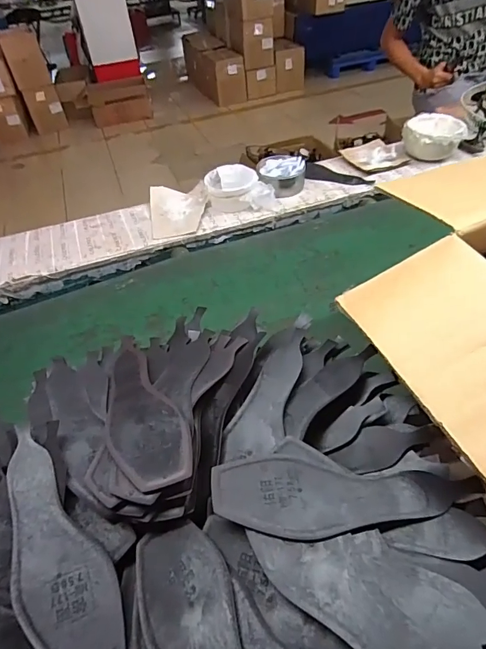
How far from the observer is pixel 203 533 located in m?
0.37

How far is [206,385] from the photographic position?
18.23 inches

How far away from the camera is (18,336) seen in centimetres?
78.0

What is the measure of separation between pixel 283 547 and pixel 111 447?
190 millimetres

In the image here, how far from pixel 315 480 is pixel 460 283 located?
0.25 metres

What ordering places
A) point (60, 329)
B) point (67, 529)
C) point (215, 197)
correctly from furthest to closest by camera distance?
point (215, 197)
point (60, 329)
point (67, 529)

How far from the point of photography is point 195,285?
0.80 m

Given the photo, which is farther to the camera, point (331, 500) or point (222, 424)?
point (222, 424)

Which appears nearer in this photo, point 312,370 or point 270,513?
point 270,513

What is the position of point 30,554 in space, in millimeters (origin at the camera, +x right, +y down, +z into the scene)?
(-196, 212, 367)

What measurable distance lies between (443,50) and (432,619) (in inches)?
73.02

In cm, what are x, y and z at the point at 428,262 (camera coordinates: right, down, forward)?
(20.0, -6.7, 44.5)

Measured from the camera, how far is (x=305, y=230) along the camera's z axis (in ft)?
3.01

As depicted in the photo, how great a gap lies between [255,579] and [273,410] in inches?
6.37

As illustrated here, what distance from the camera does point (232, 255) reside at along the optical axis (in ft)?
2.83

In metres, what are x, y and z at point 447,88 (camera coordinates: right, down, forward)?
(0.730, -0.844, 1.491)

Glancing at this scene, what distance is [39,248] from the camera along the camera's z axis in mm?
901

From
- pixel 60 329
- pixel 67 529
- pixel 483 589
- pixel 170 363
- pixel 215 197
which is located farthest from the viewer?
pixel 215 197

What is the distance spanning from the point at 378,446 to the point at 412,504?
81mm

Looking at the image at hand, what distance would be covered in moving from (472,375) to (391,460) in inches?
4.67

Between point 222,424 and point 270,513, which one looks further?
point 222,424

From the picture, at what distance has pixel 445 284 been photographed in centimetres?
42.6

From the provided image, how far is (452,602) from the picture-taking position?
0.30 metres
